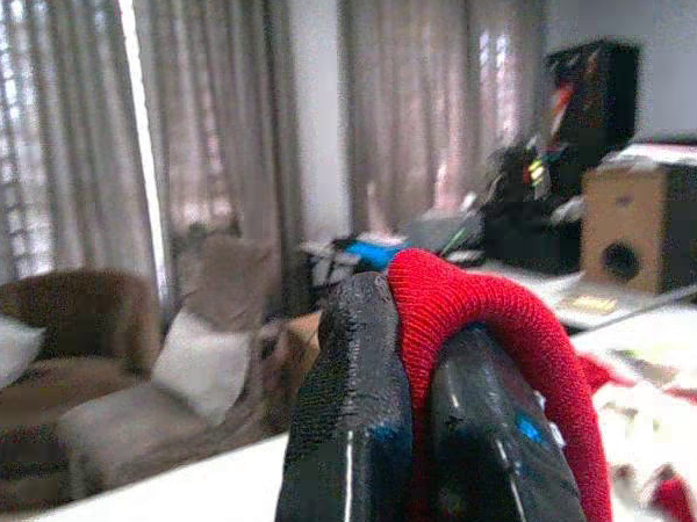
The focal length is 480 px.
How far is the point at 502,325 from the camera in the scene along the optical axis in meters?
0.075

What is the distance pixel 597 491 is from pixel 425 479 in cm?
4.2

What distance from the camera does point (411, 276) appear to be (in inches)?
3.13

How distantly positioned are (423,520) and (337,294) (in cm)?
3.6

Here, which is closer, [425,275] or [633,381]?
[425,275]

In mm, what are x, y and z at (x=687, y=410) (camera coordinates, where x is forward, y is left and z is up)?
(569, -413, -182)

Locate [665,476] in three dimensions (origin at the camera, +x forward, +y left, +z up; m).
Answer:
(0.508, -0.344, -0.234)

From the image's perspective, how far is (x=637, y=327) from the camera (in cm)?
100.2

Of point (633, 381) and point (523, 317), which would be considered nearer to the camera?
point (523, 317)

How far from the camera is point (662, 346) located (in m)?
0.855

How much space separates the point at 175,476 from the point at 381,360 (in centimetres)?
64.3

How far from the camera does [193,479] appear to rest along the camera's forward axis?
60.0 cm

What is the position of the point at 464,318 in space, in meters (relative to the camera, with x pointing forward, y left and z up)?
(0.072, -0.018, -0.009)

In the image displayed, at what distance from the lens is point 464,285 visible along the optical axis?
0.073 metres

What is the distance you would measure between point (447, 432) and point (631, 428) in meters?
0.646

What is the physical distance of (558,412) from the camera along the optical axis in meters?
0.079

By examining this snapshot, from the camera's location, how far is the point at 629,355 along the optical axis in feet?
2.803

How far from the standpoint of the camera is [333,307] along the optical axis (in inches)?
3.09

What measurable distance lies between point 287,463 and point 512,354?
0.129 ft

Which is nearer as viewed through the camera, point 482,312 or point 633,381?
point 482,312
